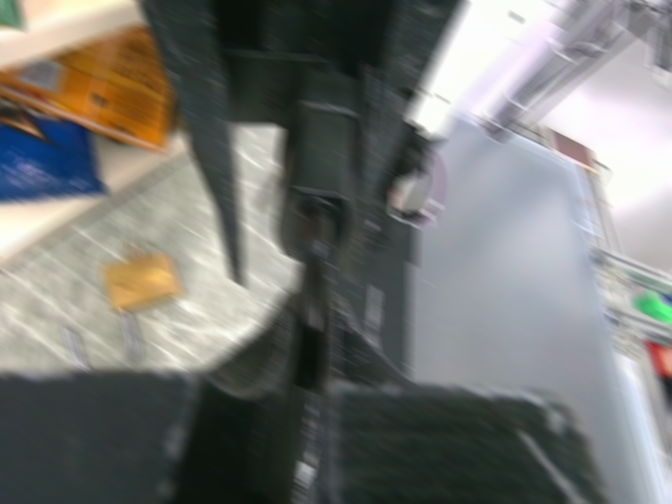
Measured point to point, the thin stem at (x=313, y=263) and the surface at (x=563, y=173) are 0.908m apart.
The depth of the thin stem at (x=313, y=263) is 0.121m.
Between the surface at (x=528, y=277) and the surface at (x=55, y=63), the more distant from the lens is the surface at (x=528, y=277).
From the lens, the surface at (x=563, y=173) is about 0.869m away.
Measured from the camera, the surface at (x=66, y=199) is 0.418m away.
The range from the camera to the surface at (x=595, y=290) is 0.720m.
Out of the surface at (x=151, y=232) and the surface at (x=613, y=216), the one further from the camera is the surface at (x=613, y=216).
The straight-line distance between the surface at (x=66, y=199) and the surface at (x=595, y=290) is 0.800m.
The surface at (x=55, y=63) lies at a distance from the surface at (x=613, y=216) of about 1.119m.
